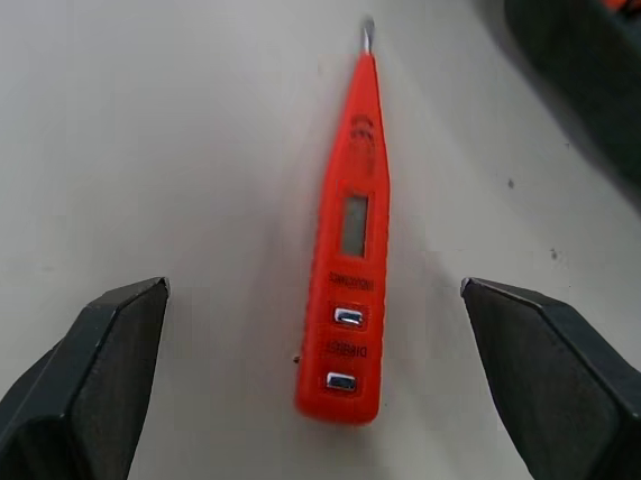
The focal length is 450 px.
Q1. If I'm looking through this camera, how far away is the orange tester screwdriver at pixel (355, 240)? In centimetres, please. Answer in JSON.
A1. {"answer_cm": 10.2}

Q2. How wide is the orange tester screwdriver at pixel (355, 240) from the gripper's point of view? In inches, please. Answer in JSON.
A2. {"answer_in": 0.6}

